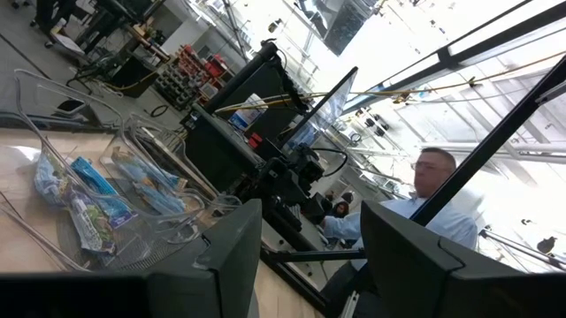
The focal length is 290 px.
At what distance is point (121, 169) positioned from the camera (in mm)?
460

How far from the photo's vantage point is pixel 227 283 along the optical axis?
6.5 cm

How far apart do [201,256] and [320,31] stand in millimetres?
4418

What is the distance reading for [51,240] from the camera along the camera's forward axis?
0.276 m

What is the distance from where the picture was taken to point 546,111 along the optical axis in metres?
2.828

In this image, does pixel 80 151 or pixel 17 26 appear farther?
pixel 17 26

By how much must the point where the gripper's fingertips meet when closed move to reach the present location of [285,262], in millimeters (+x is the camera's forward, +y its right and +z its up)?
(523, -11, -203)

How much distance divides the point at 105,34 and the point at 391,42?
3.120m

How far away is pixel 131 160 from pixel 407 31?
3.368 m

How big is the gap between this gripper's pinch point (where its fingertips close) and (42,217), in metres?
0.314

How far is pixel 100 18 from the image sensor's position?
2.802 metres

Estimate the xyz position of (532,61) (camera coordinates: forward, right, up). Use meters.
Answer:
(2.686, 2.346, 0.960)

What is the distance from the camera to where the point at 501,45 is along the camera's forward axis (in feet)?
7.733

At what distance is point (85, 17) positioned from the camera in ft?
9.121

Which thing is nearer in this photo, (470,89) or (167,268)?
(167,268)

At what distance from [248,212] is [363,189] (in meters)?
4.364

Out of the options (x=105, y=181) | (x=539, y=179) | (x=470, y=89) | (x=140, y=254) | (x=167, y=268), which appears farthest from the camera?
(x=470, y=89)

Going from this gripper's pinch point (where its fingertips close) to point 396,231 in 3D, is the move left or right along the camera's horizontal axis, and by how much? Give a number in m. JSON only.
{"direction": "right", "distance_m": 0.020}

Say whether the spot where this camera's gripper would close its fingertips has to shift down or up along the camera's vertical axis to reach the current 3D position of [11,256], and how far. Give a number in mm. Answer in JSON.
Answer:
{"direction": "down", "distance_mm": 61}

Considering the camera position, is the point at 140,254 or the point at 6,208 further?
the point at 140,254

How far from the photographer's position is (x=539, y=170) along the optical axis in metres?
3.092

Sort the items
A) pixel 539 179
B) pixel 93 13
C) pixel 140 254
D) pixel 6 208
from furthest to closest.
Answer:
pixel 539 179 → pixel 93 13 → pixel 140 254 → pixel 6 208

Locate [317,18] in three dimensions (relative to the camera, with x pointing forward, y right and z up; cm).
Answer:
(388.6, 44.1, 197.2)

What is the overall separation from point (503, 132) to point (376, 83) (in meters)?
3.657

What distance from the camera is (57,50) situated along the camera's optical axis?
2.694 meters

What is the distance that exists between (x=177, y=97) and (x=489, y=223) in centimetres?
412.4

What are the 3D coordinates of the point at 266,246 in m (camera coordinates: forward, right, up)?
(0.636, -0.042, -0.188)
